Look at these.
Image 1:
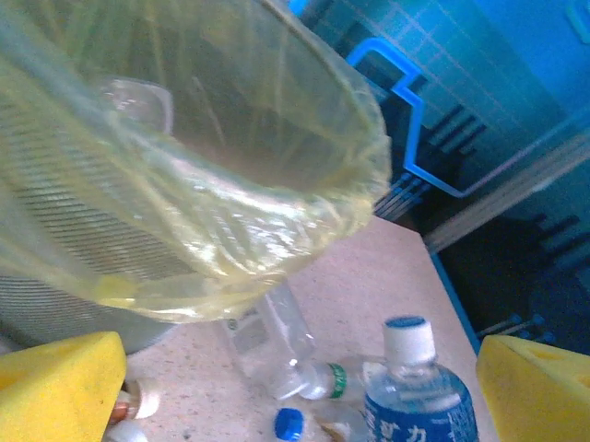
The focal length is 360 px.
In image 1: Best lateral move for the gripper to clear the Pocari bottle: left.
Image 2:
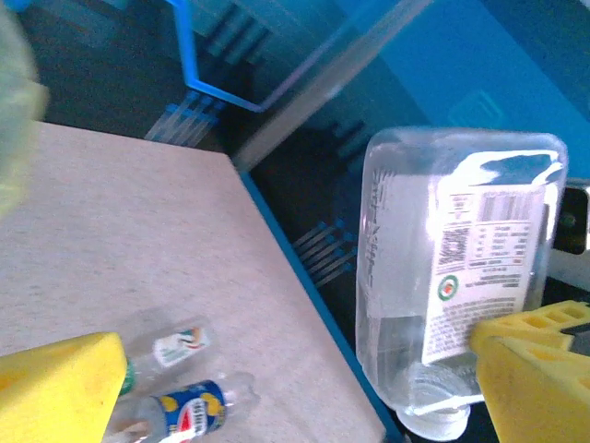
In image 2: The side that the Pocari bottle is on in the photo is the right.
